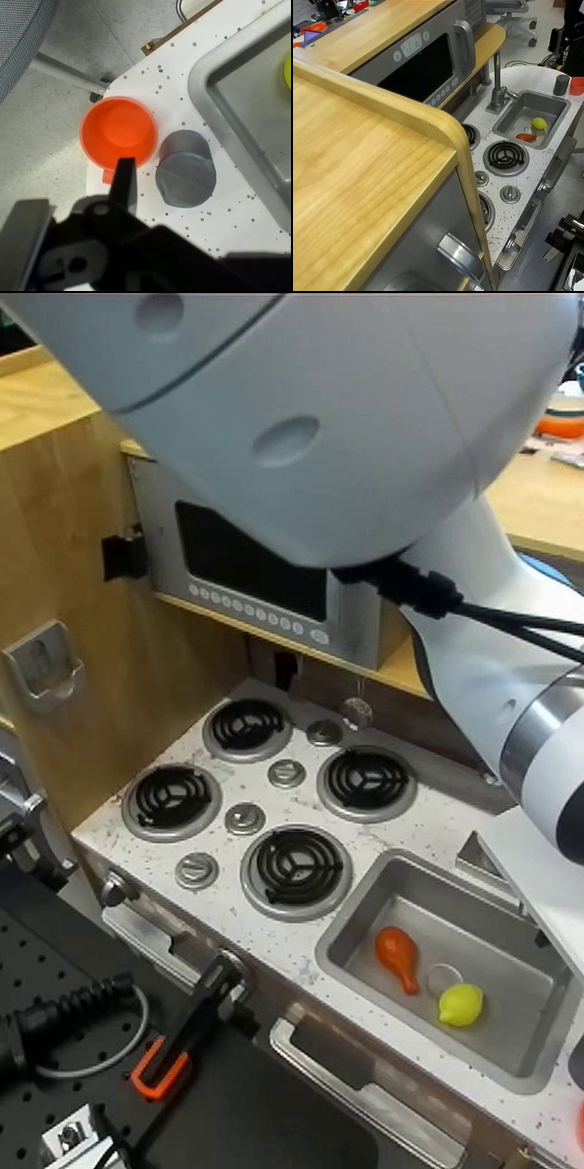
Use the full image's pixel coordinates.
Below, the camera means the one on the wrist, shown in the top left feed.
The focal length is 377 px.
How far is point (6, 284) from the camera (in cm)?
8.3
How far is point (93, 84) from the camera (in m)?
0.750
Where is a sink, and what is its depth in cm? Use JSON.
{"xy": [244, 150], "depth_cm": 31.6}
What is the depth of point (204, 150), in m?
0.283
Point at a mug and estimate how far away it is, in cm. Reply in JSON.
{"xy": [118, 132], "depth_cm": 31.9}
